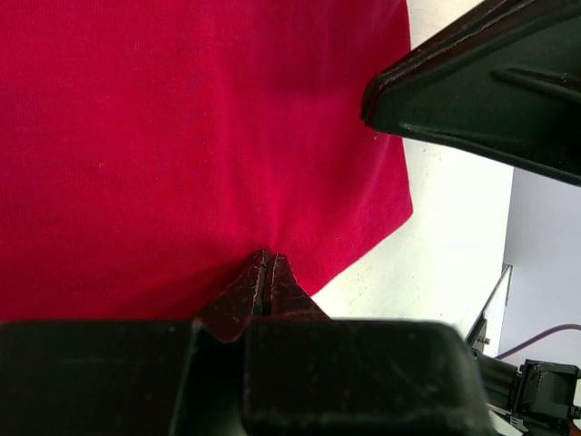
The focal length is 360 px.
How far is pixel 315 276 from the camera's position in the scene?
0.181 meters

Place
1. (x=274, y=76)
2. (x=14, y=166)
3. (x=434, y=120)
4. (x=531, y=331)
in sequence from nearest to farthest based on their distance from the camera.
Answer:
(x=14, y=166), (x=434, y=120), (x=274, y=76), (x=531, y=331)

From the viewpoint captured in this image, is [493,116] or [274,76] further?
[274,76]

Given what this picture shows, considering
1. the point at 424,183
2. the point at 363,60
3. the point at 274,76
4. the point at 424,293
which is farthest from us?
the point at 424,293

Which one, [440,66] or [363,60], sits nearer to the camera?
[440,66]

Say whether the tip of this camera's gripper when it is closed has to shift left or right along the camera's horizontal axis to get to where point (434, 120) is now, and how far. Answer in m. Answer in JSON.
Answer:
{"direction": "right", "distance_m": 0.051}

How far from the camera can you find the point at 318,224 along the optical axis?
176 millimetres

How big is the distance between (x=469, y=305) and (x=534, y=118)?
45.4 cm

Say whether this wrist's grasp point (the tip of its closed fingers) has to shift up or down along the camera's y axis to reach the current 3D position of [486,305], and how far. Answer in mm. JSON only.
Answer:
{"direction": "down", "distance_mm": 123}

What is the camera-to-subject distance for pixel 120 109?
9.7 cm

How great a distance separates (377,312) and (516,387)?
33.8 centimetres

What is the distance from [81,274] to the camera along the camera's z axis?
0.096 m

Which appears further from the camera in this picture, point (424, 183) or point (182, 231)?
point (424, 183)

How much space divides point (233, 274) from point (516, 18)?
0.386 feet

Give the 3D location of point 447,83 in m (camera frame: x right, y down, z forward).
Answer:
(0.045, -0.038, 0.098)

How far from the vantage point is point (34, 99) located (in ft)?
0.269

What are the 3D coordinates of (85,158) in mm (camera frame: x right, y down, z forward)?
(-51, -16, 92)

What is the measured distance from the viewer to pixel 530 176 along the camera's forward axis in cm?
62.7

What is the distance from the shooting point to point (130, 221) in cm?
10.3

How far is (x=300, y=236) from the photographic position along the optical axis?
0.168 meters

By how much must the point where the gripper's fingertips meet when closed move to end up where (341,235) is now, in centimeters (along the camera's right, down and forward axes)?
(3.6, -0.9, 4.1)

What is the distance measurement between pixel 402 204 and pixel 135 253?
180 millimetres

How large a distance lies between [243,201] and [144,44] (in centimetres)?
6.0

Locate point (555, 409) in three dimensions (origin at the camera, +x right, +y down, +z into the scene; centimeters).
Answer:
(31.2, 21.5, 40.5)

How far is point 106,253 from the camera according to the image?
10.0 centimetres

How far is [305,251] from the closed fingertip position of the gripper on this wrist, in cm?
2.8

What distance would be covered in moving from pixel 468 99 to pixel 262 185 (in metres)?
0.077
